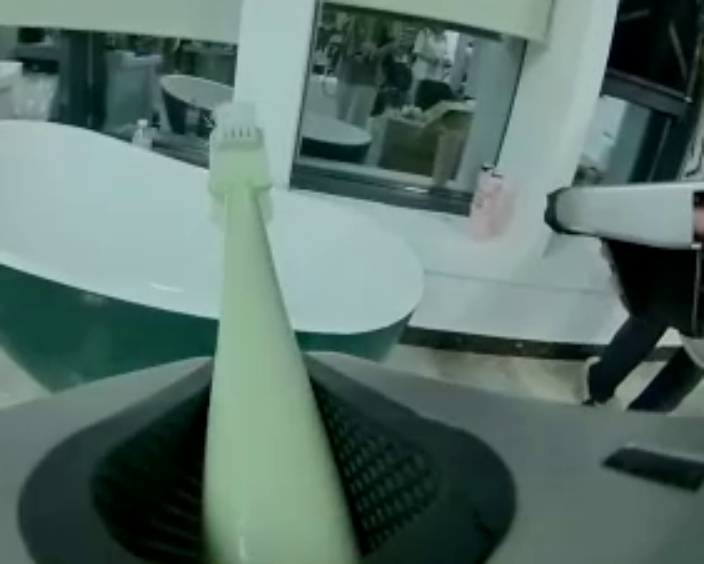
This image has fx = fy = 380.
Find the distance between the spot at (x=205, y=350) and the camera.
A) 66.2 centimetres
B) 131.6 centimetres
A
Could you check if the spot at (x=28, y=170) is closer to the camera than 200 centimetres?
A) Yes
B) No
A
Could you estimate how much farther the spot at (x=478, y=245) is from the camera than the spot at (x=358, y=333)?
A) 138.6 centimetres
B) 93.5 centimetres
C) 205.3 centimetres
D) 63.1 centimetres
D
